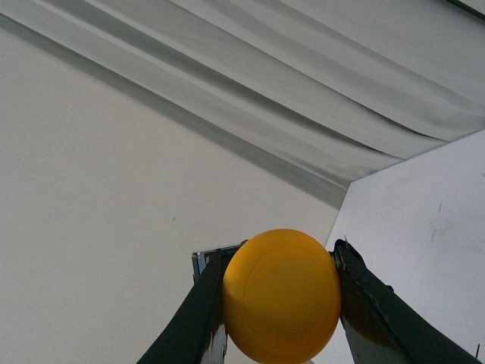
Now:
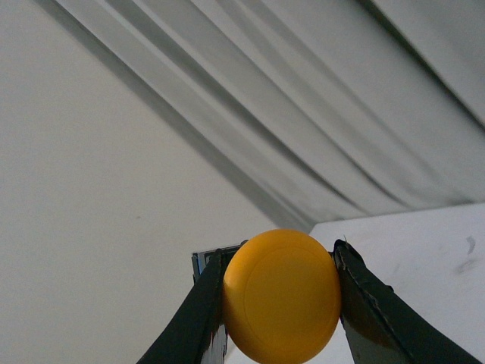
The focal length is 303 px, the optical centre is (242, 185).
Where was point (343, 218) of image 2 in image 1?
[377, 169]
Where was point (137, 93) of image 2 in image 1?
[142, 101]
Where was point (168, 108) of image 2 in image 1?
[174, 106]
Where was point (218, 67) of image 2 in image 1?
[205, 51]
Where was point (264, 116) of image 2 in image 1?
[265, 88]
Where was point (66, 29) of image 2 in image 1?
[62, 60]
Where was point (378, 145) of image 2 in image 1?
[389, 84]
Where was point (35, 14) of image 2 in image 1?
[32, 54]
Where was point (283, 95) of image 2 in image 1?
[275, 60]
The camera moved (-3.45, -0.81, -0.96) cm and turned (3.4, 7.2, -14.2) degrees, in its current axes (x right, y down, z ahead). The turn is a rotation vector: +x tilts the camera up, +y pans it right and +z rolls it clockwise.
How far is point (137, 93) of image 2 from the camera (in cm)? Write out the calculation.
Same point in image 1: (142, 101)
Lens distortion: small
With the camera's turn undone = (142, 101) rotated by (-3.4, -7.2, 14.2) degrees = (123, 89)
Shift in x = 123 - 137 = -14 px
Pixels from centre = 123 - 242 = -119 px
Depth = (focal length * move right - pixels from centre * move ahead) / shift = (303 * (-3.45) - (-119) * (-0.96)) / (-14) = (-1045.35 - 114.24) / (-14) = -1159.59 / (-14) = 82.8 cm
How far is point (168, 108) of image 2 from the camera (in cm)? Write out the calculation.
Same point in image 1: (174, 106)
Lens distortion: small
With the camera's turn undone = (174, 106) rotated by (-3.4, -7.2, 14.2) degrees = (154, 103)
Shift in x = 154 - 168 = -14 px
Pixels from centre = 154 - 242 = -88 px
Depth = (focal length * move right - pixels from centre * move ahead) / shift = (303 * (-3.45) - (-88) * (-0.96)) / (-14) = (-1045.35 - 84.48) / (-14) = -1129.83 / (-14) = 80.7 cm
